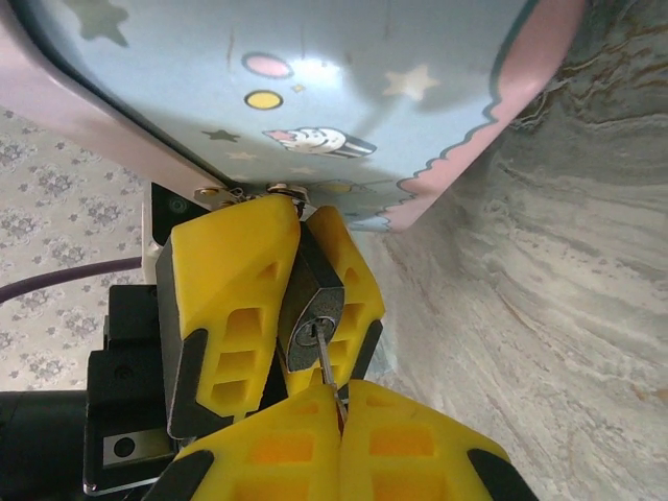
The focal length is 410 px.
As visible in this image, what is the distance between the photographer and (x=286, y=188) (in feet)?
0.355

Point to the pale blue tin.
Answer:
[313, 94]

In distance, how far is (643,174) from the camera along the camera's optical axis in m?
0.098

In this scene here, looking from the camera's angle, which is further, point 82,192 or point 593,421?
point 82,192

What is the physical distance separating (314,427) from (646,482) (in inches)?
4.15

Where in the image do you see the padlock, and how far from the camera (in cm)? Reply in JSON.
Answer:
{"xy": [310, 308], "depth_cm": 10.0}

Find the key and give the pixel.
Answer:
(327, 372)

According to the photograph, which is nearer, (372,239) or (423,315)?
(423,315)

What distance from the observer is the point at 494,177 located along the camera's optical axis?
163 millimetres

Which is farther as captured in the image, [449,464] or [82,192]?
[82,192]

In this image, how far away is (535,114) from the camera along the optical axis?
0.132m

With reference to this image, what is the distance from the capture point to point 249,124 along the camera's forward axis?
0.246ft

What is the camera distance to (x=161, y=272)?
0.127 meters

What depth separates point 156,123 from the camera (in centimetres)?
7.5

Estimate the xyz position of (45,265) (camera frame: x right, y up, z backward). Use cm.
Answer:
(-46.2, -2.3, -64.3)

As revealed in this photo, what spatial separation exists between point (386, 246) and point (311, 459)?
282 millimetres

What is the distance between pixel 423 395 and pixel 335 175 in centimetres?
25.4

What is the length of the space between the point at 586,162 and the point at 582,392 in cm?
7.5

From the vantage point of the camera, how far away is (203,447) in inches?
2.56

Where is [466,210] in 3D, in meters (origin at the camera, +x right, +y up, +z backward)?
(0.061, 0.019, -0.191)
